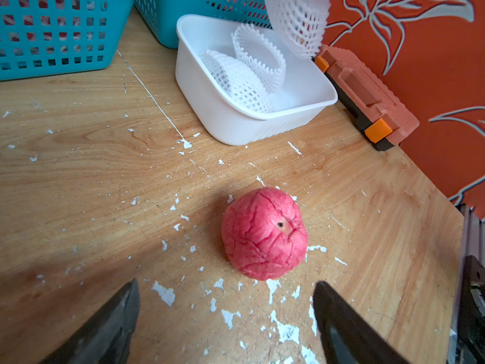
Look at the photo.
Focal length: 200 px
Query: Tell me the distance from the viewpoint to the bare pink apple. [inches]
Result: 5.7 inches.
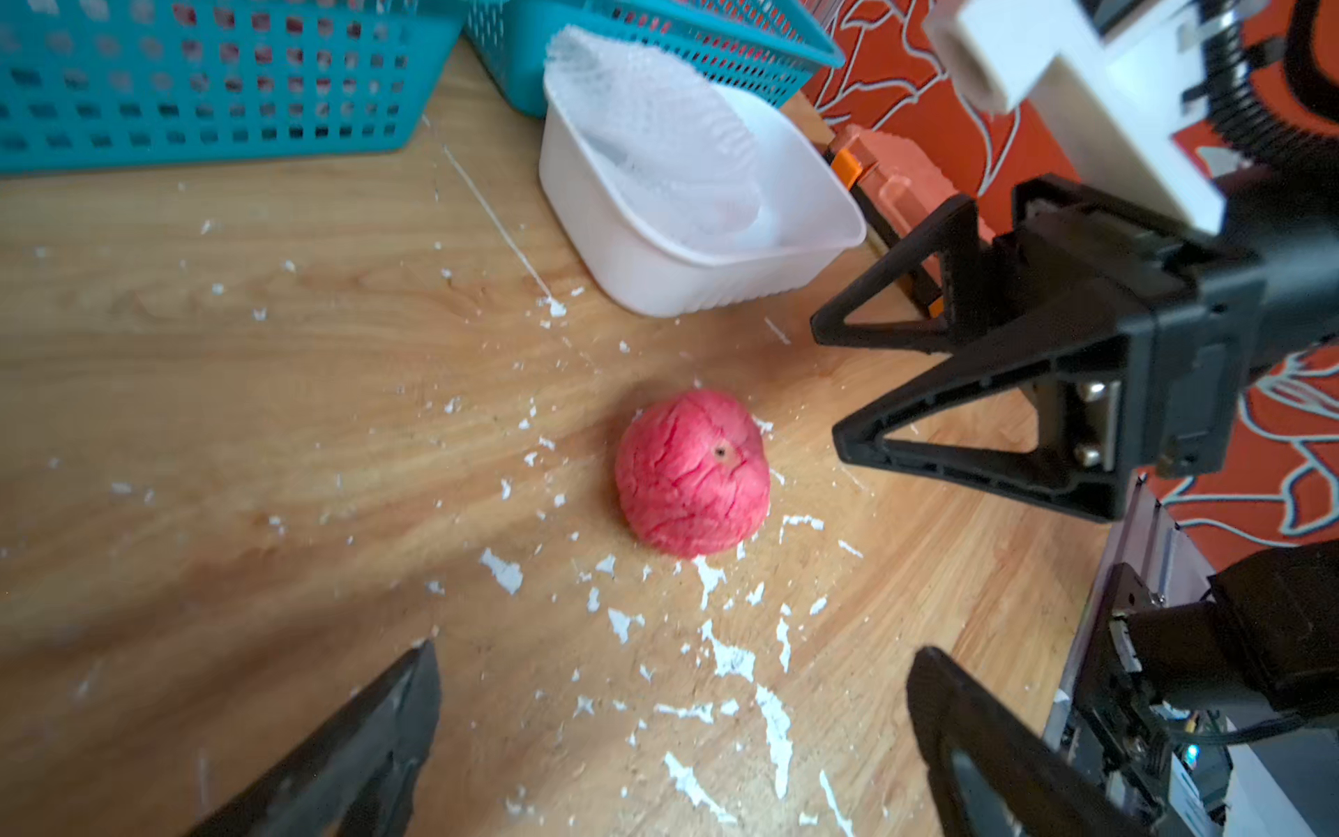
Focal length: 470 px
Query: Tell me the distance from the viewpoint to the bare red apple. [inches]
Result: 7.3 inches.
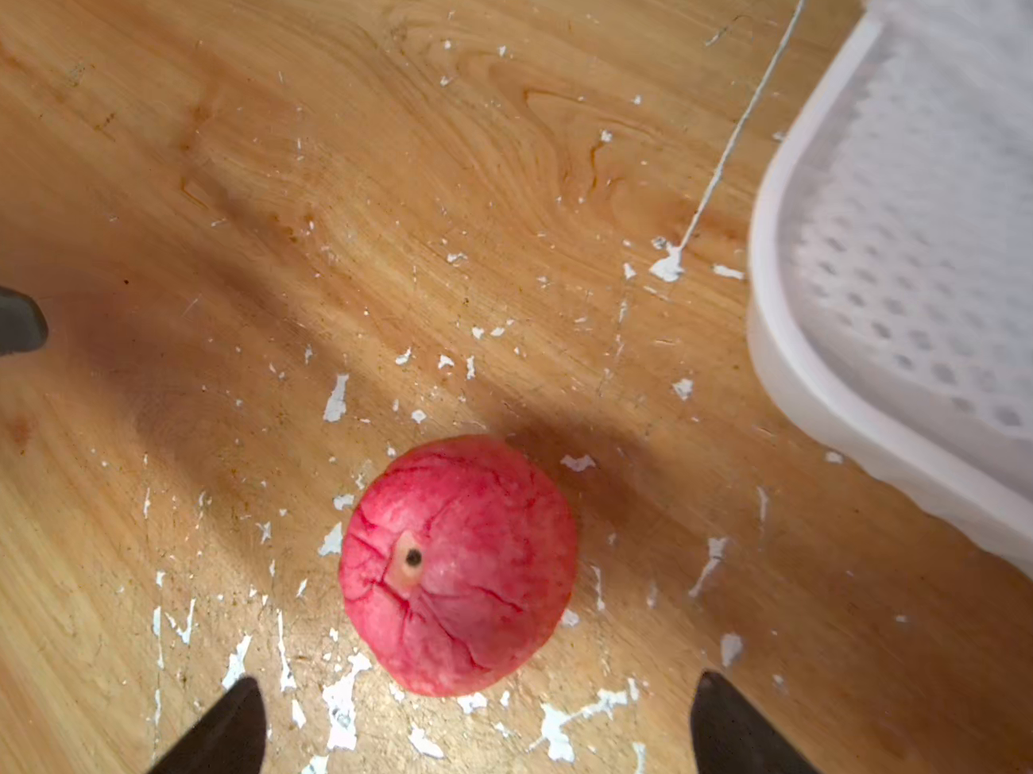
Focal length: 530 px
Query: Tell me the distance from the viewpoint to the bare red apple. [inches]
Result: 5.4 inches.
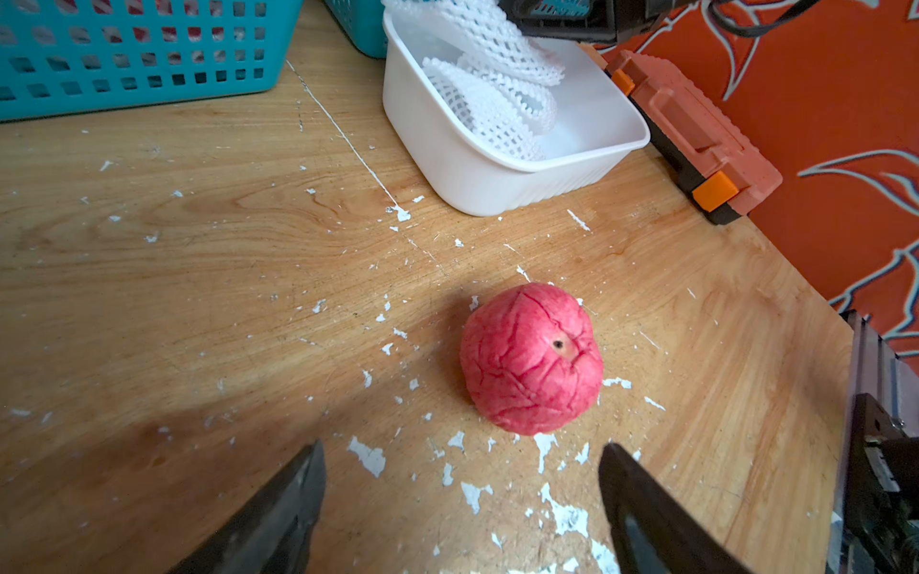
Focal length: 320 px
Query: Tell me the distance from the viewpoint to the worktop. [inches]
Result: 6.3 inches.
